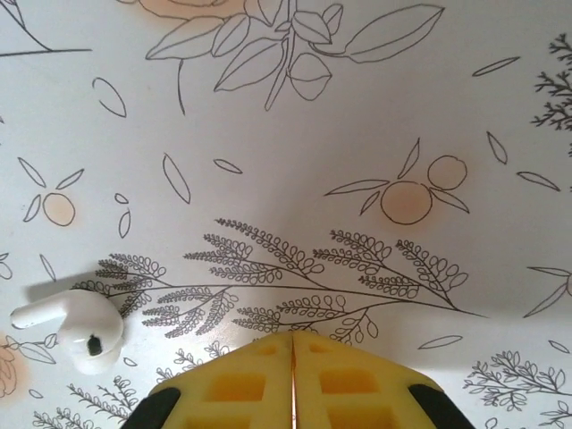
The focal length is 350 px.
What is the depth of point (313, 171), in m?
0.08
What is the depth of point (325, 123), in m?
0.08
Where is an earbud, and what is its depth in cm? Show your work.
Position in the image: (90, 332)
Edge pixels: (41, 299), (120, 352)
Size in pixels = √((120 - 41)² + (352 - 299)²) = 95 px
Actual size ≈ 2.7 cm
Depth = focal length · actual size / size in pixels = 350 · 2.7 / 95 = 9.9 cm
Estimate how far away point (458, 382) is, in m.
0.09
